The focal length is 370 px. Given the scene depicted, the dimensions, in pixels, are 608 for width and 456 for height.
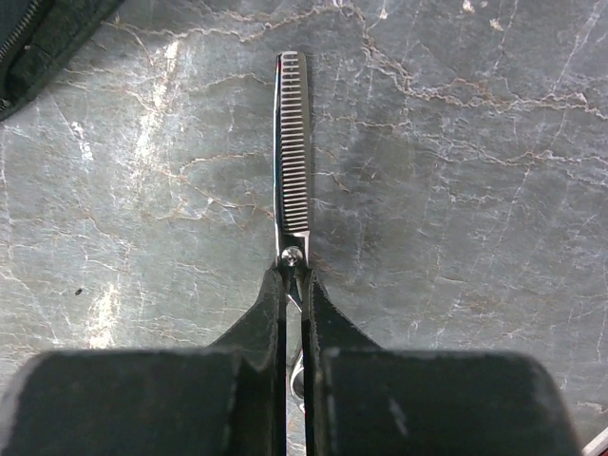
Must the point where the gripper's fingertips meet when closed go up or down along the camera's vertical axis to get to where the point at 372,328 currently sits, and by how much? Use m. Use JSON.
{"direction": "down", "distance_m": 0.023}

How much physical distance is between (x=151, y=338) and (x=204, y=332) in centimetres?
2.5

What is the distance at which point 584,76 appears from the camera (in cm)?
11.9

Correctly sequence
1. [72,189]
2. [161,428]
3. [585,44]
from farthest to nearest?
[72,189] → [585,44] → [161,428]

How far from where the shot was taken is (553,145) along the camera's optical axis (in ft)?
0.420

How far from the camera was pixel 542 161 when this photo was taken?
5.14 inches

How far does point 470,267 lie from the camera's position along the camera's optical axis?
149 mm

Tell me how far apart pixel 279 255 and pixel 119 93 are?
79mm

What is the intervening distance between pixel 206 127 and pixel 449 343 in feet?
0.448

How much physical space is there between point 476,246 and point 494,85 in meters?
0.060

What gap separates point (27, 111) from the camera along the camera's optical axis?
127 millimetres

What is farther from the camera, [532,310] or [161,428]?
[532,310]

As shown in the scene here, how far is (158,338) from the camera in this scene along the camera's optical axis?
6.61 inches

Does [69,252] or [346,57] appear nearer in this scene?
[346,57]

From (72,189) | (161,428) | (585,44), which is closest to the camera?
(161,428)

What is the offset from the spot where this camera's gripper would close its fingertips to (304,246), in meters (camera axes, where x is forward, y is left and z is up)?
(-0.007, -0.003, 0.014)

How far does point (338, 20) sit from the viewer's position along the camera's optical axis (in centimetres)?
11.4

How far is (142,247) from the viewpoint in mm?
148

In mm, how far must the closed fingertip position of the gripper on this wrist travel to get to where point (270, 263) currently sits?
13

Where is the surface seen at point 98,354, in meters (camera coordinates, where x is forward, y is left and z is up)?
(0.034, 0.019, -0.012)

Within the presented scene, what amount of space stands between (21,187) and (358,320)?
0.144 meters

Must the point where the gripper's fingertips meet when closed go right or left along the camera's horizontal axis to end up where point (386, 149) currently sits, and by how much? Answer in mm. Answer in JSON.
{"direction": "right", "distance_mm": 31}

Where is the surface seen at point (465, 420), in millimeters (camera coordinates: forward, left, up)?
(31, -14, -16)

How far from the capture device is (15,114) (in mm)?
128

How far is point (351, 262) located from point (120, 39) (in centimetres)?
11.2

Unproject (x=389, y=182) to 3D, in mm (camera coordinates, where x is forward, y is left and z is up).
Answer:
(135, -32, 17)
